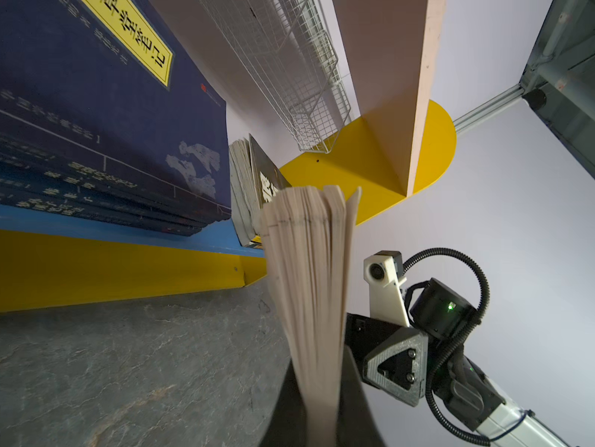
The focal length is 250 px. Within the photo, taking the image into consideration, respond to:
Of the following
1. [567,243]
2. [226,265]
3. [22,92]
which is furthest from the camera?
[567,243]

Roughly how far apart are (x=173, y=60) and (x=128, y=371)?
314 millimetres

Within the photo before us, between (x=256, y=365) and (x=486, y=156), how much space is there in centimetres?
88.9

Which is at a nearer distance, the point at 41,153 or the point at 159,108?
the point at 41,153

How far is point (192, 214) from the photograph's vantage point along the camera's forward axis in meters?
0.23

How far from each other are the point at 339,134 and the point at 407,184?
0.21 m

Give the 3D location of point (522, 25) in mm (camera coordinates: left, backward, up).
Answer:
(-589, -608, 483)

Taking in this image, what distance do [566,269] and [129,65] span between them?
3.292 ft

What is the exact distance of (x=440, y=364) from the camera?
1.057ft

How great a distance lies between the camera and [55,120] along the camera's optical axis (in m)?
0.14

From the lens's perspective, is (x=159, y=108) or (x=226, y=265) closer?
(x=159, y=108)

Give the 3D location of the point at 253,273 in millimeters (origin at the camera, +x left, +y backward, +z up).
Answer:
(98, -586, -107)

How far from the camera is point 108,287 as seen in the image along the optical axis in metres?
0.32

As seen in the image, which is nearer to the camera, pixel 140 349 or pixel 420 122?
pixel 420 122

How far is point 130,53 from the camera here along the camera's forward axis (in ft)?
0.59

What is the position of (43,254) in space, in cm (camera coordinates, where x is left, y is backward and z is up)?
(26.0, -27.9, -3.0)

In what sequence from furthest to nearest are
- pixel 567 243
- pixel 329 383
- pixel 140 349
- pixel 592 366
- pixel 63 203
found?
pixel 567 243 → pixel 592 366 → pixel 140 349 → pixel 63 203 → pixel 329 383

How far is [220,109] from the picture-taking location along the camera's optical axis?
0.28 meters

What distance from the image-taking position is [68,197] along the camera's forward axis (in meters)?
0.16

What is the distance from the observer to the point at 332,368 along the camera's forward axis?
0.07m

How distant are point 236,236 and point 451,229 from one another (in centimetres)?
70.5

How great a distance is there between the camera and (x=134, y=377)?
1.018 feet

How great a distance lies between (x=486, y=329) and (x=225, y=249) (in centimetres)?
76.1
